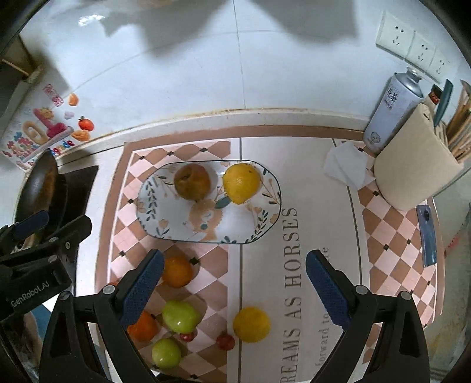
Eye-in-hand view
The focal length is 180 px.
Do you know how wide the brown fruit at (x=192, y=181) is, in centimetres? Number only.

6.1

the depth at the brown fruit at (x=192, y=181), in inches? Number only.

11.7

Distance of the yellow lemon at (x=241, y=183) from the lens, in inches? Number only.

11.5

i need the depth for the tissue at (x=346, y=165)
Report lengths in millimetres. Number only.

333

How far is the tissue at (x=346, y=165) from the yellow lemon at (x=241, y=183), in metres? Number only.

0.237

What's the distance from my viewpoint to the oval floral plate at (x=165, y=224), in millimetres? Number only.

328

